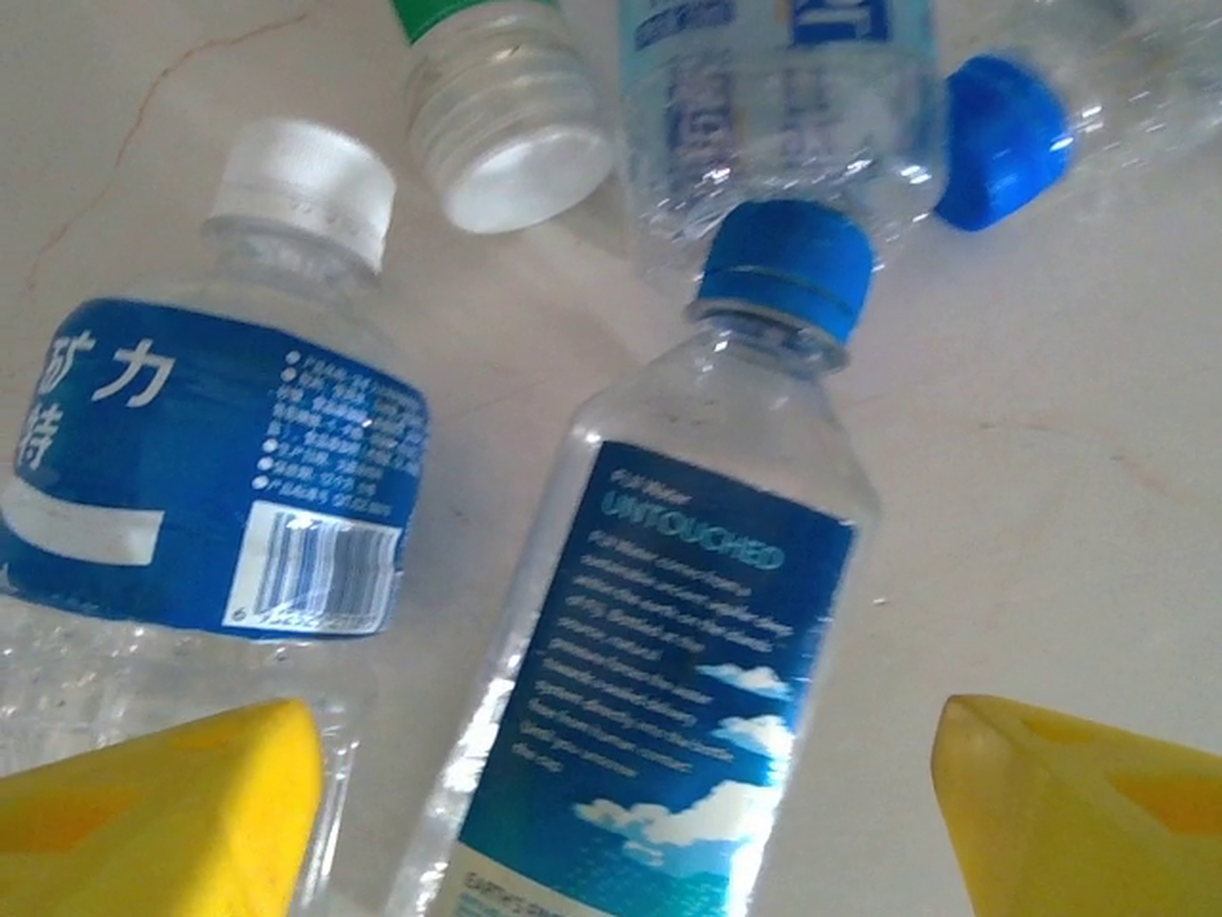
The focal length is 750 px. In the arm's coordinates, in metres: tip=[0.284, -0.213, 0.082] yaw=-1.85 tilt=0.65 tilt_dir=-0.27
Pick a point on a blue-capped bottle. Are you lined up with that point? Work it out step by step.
Blue-capped bottle: pixel (669, 633)
Where the gripper would land, going straight down: (625, 726)
Error right in the picture ≈ 0.007 m
Error up in the picture ≈ 0.012 m
Picture right, in the arm's axes = (cos(yaw), sin(yaw)) = (cos(-1.85), sin(-1.85)) = (-0.276, -0.961)
Picture up, in the arm's axes = (-sin(yaw), cos(yaw)) = (0.961, -0.276)
Move = error right * picture right + error up * picture up = 0.007 * (-0.276, -0.961) + 0.012 * (0.961, -0.276) = (0.010, -0.010) m
New position = tip + move = (0.284, -0.213) + (0.010, -0.010) = (0.294, -0.223) m
Length of the move = sqrt(0.010^2 + (-0.010)^2) = 0.014 m
Lined up (within 0.02 m)? 0.014 < 0.02, so yes
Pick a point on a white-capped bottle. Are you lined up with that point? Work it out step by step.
White-capped bottle: pixel (193, 480)
Where the gripper would land, going straight down: (625, 726)
Error right in the picture ≈ -0.060 m
Error up in the picture ≈ 0.034 m
Picture right, in the arm's axes = (cos(yaw), sin(yaw)) = (cos(-1.85), sin(-1.85)) = (-0.276, -0.961)
Picture up, in the arm's axes = (-sin(yaw), cos(yaw)) = (0.961, -0.276)
Move = error right * picture right + error up * picture up = -0.060 * (-0.276, -0.961) + 0.034 * (0.961, -0.276) = (0.049, 0.048) m
New position = tip + move = (0.284, -0.213) + (0.049, 0.048) = (0.333, -0.165) m
Length of the move = sqrt(0.049^2 + 0.048^2) = 0.069 m
Lined up (within 0.02 m)? 0.069 >= 0.02, so no
